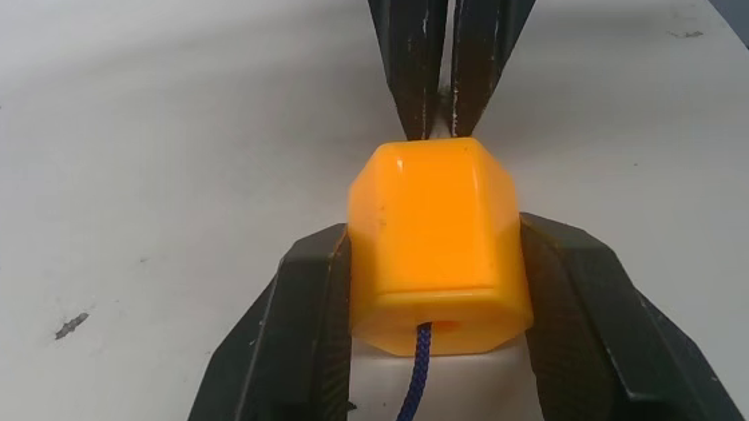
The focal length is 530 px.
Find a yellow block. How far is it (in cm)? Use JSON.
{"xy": [435, 245], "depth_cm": 8.2}
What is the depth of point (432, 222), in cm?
8.4
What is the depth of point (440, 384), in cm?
9.4
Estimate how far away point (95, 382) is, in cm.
10.1
